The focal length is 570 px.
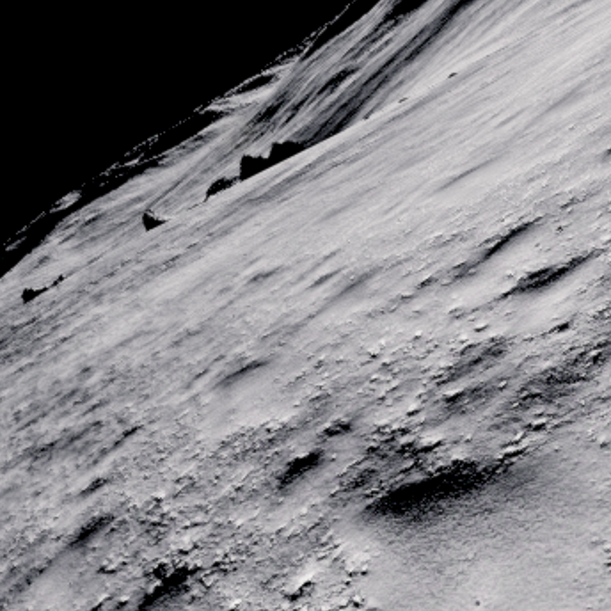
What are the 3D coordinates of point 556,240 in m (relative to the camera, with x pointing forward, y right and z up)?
(4.77, 1.99, 0.55)

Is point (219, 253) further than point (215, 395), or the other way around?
point (219, 253)

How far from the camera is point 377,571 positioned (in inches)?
124

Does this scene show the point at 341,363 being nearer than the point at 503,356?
No

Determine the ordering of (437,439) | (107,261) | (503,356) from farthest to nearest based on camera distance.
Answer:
(107,261)
(503,356)
(437,439)

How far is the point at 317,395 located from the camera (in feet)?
17.2

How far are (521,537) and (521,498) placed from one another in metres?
0.22

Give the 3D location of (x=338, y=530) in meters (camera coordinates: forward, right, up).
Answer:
(3.65, 0.18, -1.35)

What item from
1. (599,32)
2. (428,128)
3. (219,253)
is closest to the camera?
(599,32)

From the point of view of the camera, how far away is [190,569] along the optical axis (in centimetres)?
435

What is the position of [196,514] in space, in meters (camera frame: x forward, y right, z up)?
(4.94, -0.95, -1.75)

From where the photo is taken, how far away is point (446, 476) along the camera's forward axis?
3.37 m

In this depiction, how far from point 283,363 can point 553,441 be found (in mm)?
3742

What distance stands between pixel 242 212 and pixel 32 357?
1121cm

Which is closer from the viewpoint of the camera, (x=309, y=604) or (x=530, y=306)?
(x=309, y=604)

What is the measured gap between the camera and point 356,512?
12.0ft

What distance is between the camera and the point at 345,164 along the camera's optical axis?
690 inches

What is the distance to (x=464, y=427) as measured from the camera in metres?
3.62

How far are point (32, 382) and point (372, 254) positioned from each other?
1533 cm

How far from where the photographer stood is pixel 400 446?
12.8ft

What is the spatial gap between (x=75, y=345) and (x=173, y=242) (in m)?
9.29

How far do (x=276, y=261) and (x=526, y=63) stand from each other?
7932mm

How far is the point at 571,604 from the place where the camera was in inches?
92.3
